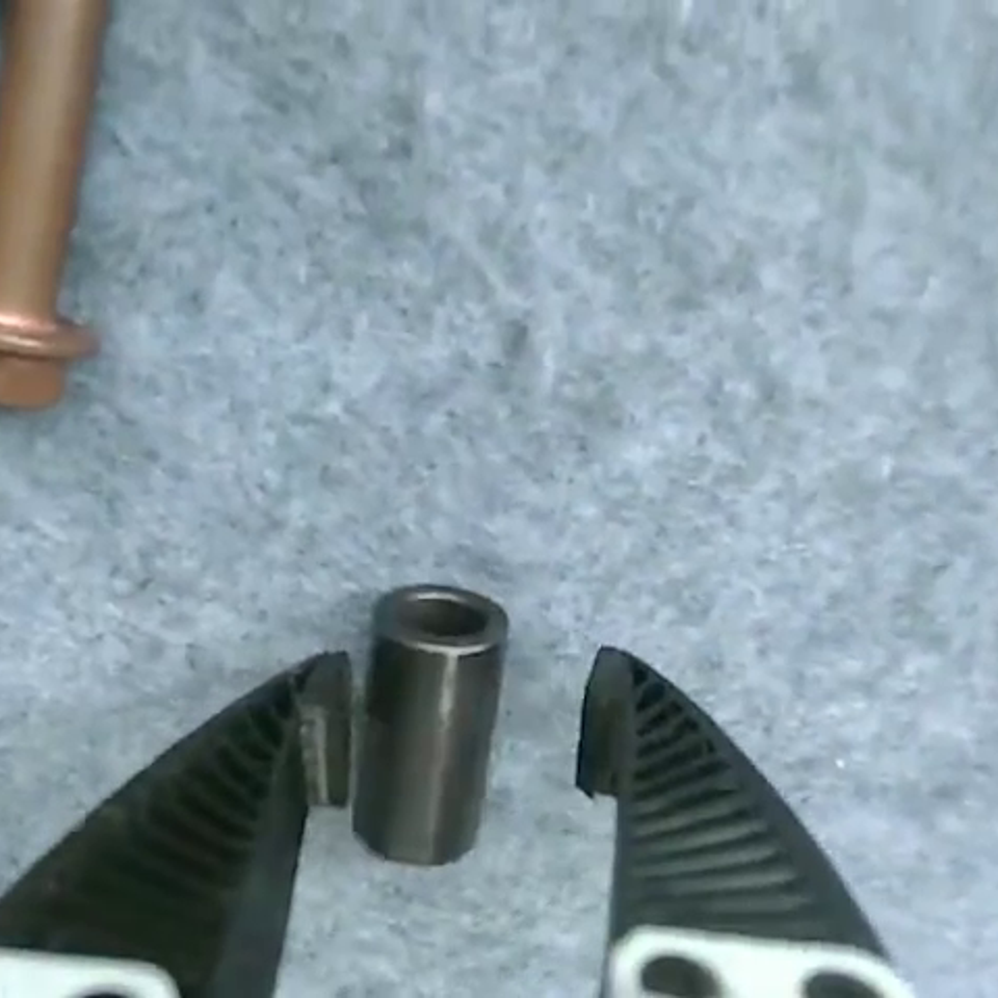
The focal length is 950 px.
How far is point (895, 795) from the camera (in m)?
0.141
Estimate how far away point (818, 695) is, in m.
0.135
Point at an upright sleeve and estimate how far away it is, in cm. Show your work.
Pixel: (427, 728)
Opposite edges: (411, 864), (445, 587)
Size in the image = sqrt((445 - 411)**2 + (864 - 587)**2) = 279 px
Actual size ~ 3.4 cm
Distance from the camera = focal length * actual size / size in the image = 950 * 3.4 / 279 = 11.6 cm
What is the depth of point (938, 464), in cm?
12.3
